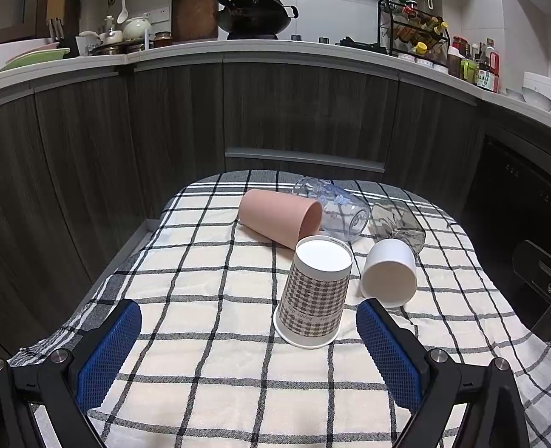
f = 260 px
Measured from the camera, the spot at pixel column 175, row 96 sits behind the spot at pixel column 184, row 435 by 645 mm.
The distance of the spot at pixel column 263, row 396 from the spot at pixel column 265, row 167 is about 813 mm.
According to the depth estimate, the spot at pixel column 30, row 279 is 431 mm from the camera.
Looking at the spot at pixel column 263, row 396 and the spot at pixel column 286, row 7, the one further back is the spot at pixel column 286, row 7.
